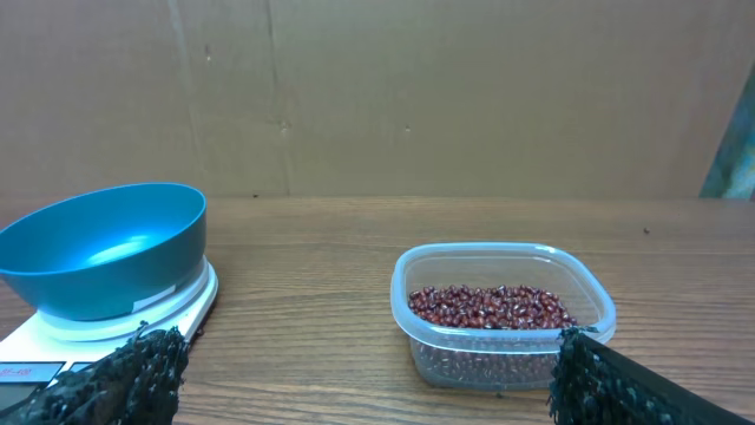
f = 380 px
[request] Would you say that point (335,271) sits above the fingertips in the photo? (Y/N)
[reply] Y.
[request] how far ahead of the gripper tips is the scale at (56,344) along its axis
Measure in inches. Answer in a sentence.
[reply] Looking down the gripper's axis, the fingertips are behind the scale at (56,344) by 6.6 inches.
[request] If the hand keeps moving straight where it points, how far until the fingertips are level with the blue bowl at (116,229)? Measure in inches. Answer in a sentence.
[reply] The gripper's remaining advance to be level with the blue bowl at (116,229) is 11.4 inches.
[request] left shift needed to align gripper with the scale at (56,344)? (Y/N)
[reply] Y.
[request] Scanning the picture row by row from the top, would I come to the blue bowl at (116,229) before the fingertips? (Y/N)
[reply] Y.
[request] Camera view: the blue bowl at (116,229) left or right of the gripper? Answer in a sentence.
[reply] Relative to the gripper, the blue bowl at (116,229) is on the left.
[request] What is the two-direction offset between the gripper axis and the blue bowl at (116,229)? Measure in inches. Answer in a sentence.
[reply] The in-plane displacement from the gripper axis to the blue bowl at (116,229) amounts to 11.0 inches left and 4.6 inches down.
